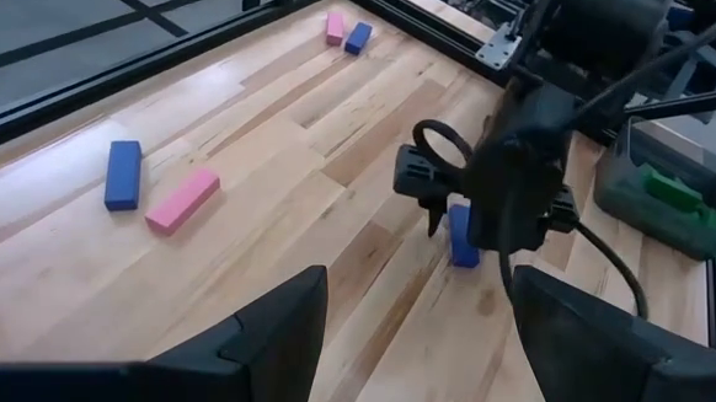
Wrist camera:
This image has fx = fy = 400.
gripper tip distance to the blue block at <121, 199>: 14 inches
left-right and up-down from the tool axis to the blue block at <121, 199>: left by 10 inches, down by 2 inches
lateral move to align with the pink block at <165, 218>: left by 8 inches
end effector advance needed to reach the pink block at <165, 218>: 9 inches
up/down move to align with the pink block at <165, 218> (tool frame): down by 3 inches
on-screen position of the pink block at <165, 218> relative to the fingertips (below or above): above
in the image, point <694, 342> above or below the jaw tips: below
